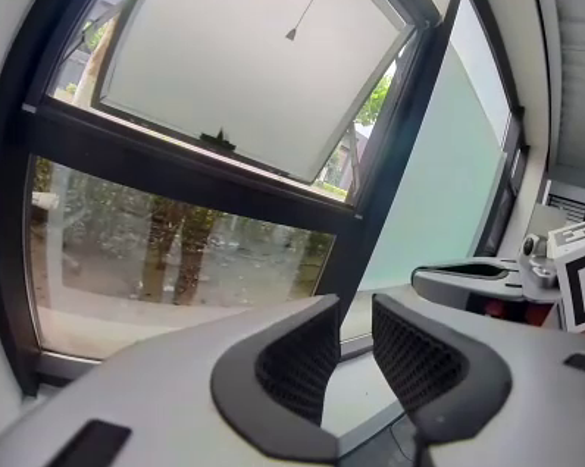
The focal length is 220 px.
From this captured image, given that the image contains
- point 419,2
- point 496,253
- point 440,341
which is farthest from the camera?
point 496,253

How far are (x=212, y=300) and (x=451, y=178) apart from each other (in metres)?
1.325

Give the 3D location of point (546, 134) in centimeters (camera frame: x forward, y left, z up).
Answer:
(122.0, -269.0, 97.4)

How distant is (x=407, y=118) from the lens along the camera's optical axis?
1.850ft

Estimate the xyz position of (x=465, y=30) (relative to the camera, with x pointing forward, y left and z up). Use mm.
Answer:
(646, -899, 1123)

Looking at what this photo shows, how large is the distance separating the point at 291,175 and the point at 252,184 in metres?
0.396

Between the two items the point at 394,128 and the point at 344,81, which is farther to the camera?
the point at 344,81

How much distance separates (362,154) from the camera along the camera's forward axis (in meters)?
0.717

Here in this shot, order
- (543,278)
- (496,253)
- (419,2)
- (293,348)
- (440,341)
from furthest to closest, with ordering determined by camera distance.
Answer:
(496,253)
(419,2)
(543,278)
(293,348)
(440,341)

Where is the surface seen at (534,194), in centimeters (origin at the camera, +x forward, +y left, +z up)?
(160.7, -281.7, 33.1)

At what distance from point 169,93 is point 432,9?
924 millimetres

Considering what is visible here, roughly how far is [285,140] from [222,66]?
332 mm

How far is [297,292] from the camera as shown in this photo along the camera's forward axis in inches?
36.11

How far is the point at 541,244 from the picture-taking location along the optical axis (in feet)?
0.400

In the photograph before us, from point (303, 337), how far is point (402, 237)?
3.425 ft

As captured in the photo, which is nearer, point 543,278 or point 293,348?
point 293,348

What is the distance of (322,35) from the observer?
1.790 ft

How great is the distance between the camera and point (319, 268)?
84.9 centimetres

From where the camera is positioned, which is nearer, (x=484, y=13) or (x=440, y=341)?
(x=440, y=341)

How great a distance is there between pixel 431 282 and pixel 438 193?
1.088m

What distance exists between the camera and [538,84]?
2.579ft

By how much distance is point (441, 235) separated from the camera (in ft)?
3.980

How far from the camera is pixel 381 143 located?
62.0 centimetres
